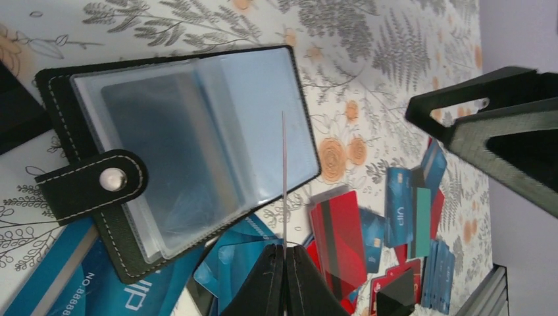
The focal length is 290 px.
[request] whether the point at <150, 257> is farther from the viewer than the point at <307, 249>
Options: No | Yes
[reply] No
[request] How far is the point at <290, 174> from where the picture was taken?
Options: 20.4 cm | 40.9 cm
[reply] 20.4 cm
[request] is the camera less than 40 cm away from the point at <332, 37>
Options: No | Yes
[reply] Yes
